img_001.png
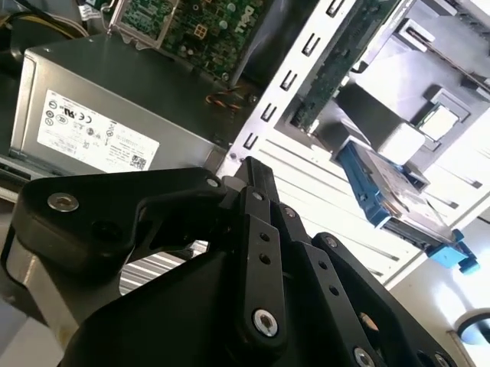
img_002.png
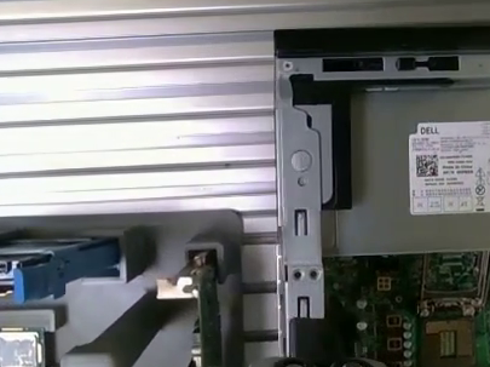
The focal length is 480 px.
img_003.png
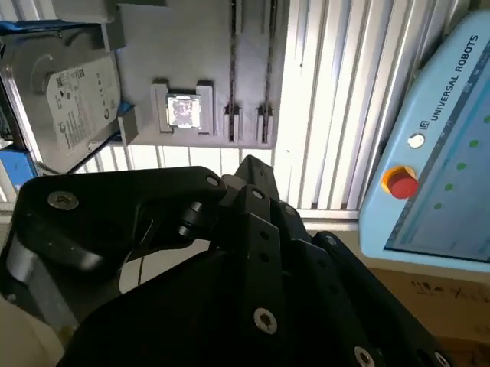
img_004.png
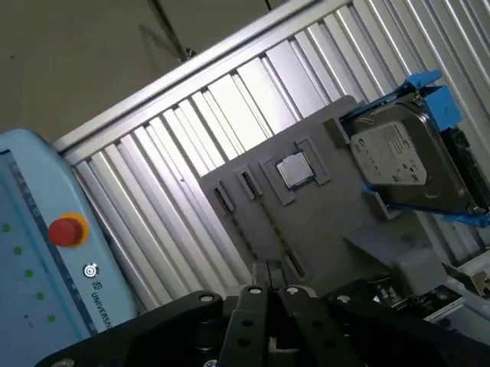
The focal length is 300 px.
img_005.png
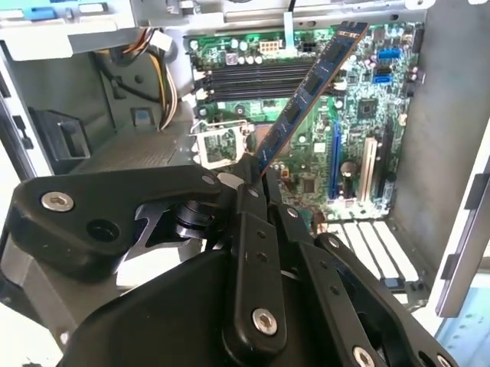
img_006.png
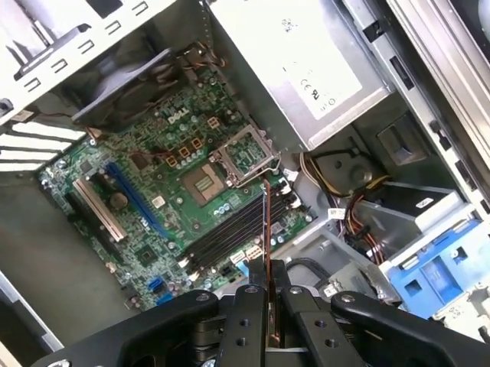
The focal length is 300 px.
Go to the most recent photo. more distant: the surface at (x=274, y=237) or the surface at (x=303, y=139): the surface at (x=274, y=237)
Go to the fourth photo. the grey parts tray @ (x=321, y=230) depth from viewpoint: 357 millimetres
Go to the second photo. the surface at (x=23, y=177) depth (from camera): 390 millimetres
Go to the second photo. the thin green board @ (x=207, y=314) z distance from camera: 314 millimetres
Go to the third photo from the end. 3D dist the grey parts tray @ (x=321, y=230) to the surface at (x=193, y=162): 171 millimetres
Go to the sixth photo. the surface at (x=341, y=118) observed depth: 226 millimetres
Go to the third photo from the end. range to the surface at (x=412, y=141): 232 millimetres
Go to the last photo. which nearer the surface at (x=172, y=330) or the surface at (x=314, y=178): the surface at (x=172, y=330)
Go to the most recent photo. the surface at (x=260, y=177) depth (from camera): 368 millimetres
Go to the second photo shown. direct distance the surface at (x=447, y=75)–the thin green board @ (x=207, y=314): 206 millimetres
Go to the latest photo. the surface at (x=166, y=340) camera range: 93 millimetres
